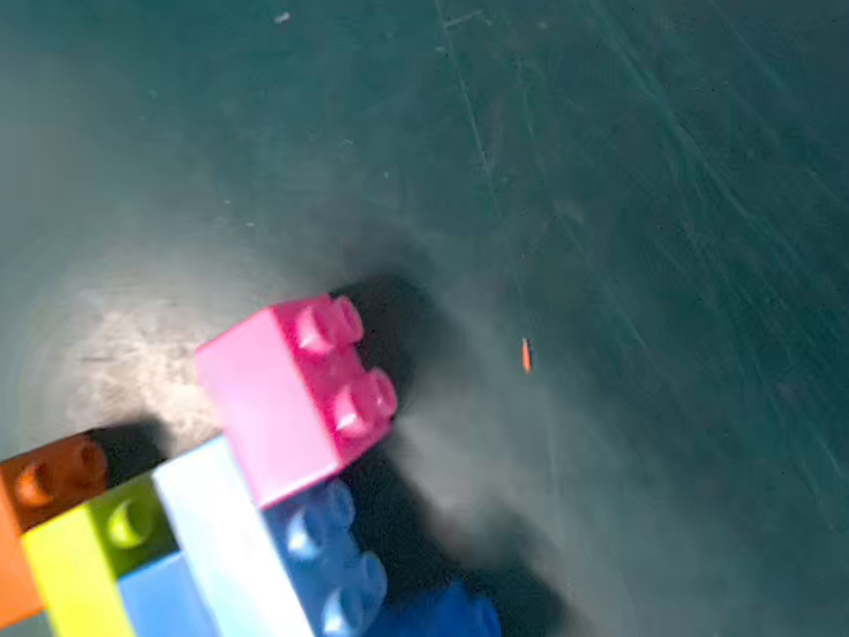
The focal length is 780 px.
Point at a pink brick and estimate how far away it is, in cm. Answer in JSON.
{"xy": [305, 407], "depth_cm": 13.3}
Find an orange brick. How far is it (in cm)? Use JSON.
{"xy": [51, 479], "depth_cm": 17.0}
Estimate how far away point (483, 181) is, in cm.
15.6
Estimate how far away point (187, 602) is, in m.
0.144
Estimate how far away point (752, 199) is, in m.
0.140
